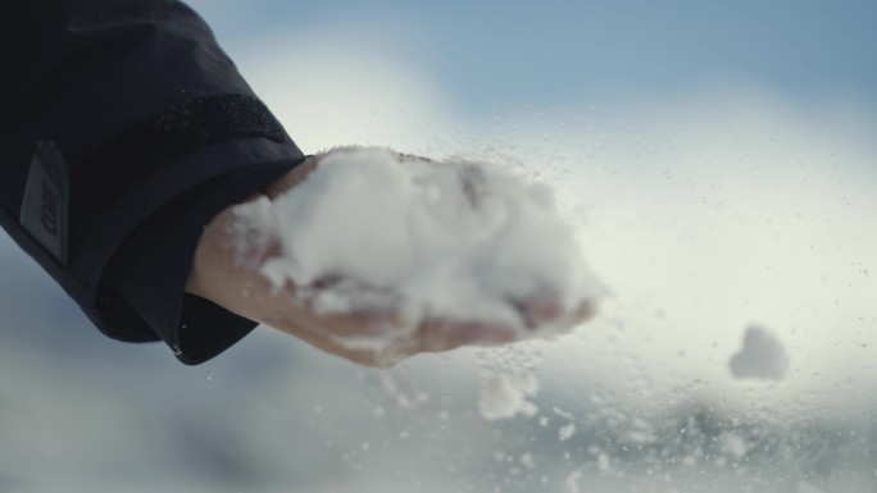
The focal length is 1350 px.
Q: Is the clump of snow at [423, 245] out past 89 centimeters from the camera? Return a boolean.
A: False
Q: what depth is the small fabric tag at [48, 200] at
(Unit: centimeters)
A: 53.3 centimeters.
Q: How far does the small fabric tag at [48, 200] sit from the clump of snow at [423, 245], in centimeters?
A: 15.3 centimeters.
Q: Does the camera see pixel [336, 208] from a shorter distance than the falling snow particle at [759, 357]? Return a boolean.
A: True
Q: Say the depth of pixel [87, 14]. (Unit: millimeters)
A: 570 millimeters.
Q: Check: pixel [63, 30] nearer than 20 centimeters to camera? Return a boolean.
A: False
